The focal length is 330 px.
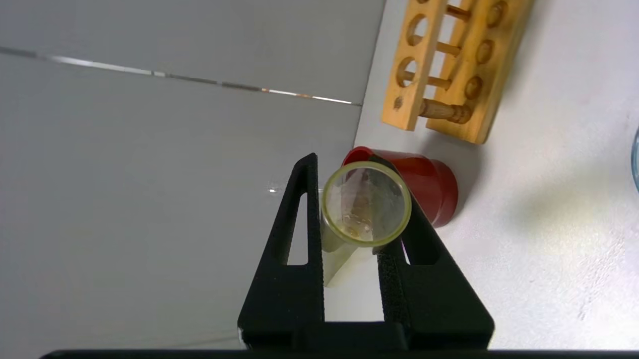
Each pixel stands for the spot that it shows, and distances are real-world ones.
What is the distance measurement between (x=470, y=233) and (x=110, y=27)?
1.345 ft

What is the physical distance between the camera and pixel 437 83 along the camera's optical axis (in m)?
0.298

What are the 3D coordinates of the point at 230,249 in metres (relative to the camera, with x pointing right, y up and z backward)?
(-0.133, -0.105, -0.486)

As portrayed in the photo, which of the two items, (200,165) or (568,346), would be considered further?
(200,165)

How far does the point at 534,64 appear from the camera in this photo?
245 mm

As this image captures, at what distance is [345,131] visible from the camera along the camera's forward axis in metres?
0.480

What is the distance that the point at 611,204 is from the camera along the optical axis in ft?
0.657

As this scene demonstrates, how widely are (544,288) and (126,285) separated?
486 mm

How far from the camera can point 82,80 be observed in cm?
33.8

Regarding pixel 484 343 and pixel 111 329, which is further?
pixel 111 329

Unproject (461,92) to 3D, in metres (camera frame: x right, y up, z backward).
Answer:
(0.127, 0.077, -0.289)

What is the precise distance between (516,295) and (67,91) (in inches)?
18.34

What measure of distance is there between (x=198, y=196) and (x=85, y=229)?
140mm

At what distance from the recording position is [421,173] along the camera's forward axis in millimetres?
289

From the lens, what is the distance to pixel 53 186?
14.43 inches

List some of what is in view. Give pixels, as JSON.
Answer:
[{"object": "clear tube", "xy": [366, 206]}]

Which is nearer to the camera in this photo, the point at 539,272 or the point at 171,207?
the point at 539,272

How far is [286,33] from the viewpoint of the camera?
1.302 ft
